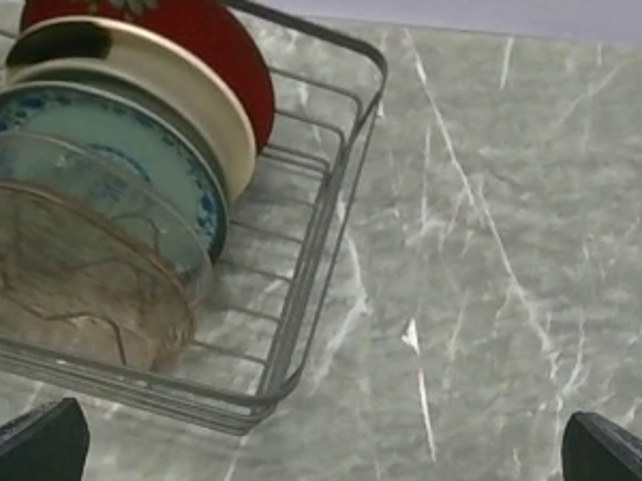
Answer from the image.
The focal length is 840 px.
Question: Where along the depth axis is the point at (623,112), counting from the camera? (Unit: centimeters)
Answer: Approximately 69.1cm.

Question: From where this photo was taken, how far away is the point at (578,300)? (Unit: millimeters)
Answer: Approximately 580mm.

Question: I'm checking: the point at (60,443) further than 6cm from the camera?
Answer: Yep.

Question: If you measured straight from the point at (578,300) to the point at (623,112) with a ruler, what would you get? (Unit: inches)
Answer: Approximately 7.7in.

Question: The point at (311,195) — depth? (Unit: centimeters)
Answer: Approximately 59.6cm.

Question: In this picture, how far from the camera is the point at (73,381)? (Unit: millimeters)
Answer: Approximately 495mm.

